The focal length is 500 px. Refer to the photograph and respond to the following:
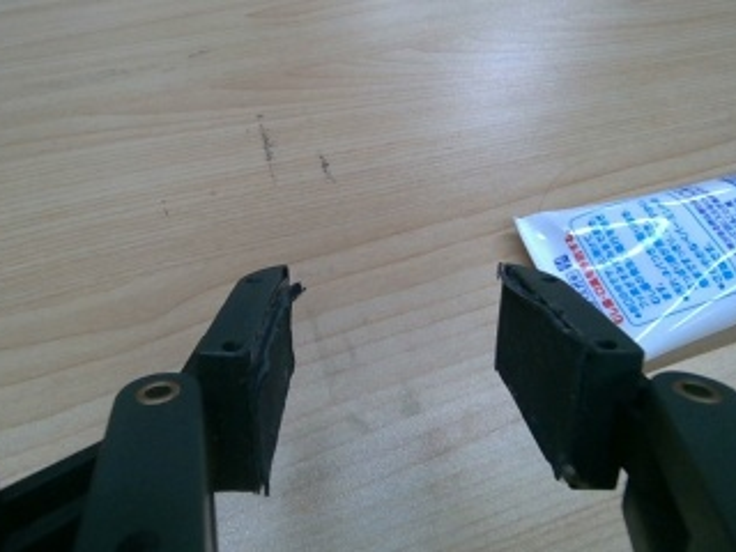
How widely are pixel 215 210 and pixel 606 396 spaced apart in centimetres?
15.2

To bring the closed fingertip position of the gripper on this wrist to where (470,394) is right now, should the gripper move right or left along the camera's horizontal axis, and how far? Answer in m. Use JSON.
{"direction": "right", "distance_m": 0.026}

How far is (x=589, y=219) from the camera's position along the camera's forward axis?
17.0cm

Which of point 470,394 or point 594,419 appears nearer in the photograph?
point 594,419

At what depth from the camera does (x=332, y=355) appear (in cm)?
15.6

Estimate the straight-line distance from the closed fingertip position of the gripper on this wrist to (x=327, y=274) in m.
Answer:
0.062

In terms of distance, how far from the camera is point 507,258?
178 mm

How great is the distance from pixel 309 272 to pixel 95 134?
0.394 ft

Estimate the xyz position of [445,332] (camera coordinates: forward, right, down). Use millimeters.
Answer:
(161, 24, 18)

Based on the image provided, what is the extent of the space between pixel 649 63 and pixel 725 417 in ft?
0.753

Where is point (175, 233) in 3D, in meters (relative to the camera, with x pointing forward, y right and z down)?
(0.181, -0.071, -0.016)

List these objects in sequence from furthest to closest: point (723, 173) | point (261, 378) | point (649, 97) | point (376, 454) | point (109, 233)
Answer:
point (649, 97)
point (723, 173)
point (109, 233)
point (376, 454)
point (261, 378)

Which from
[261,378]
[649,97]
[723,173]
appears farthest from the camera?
[649,97]

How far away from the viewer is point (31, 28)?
0.252m

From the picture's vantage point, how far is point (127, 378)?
0.494ft

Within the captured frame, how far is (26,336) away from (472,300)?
14.8 centimetres

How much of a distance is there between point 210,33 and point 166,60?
2.9cm

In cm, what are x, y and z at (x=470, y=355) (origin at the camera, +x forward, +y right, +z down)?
(15.7, 3.2, 2.5)

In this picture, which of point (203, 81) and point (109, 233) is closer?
point (109, 233)

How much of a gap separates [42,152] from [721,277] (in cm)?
25.2

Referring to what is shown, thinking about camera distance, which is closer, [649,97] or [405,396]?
[405,396]

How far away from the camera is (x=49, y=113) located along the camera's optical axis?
0.217 meters

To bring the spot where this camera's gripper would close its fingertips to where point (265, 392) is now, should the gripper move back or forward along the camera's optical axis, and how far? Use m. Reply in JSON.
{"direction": "back", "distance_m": 0.036}

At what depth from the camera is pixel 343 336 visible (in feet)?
0.524

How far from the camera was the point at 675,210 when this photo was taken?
0.163 meters

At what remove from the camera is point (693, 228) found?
0.157m

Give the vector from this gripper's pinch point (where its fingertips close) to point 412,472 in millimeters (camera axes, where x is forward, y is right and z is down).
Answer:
(24, 8, 46)
